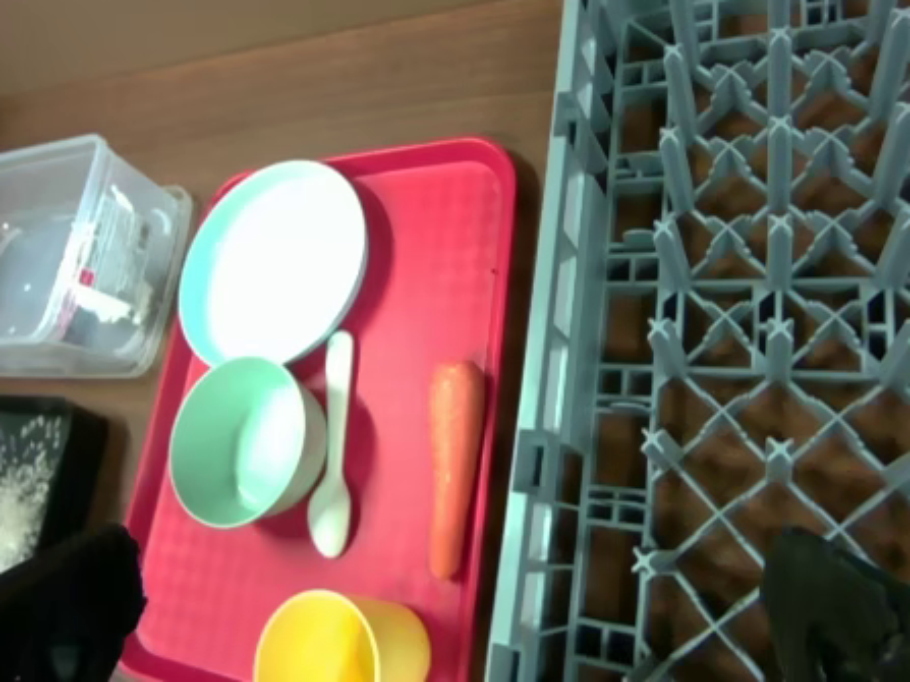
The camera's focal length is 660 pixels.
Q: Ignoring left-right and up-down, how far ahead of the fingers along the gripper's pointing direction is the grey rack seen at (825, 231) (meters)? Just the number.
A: 0.270
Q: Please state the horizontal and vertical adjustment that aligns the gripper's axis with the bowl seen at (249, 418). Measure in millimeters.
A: 154 to the left; 209 down
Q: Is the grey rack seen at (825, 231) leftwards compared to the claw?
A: No.
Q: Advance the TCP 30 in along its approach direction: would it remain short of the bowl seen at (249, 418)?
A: No.
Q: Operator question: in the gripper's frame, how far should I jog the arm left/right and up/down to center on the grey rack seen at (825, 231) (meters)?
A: 0.201 to the right; 0.035 down
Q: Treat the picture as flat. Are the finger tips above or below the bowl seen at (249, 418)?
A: Below.
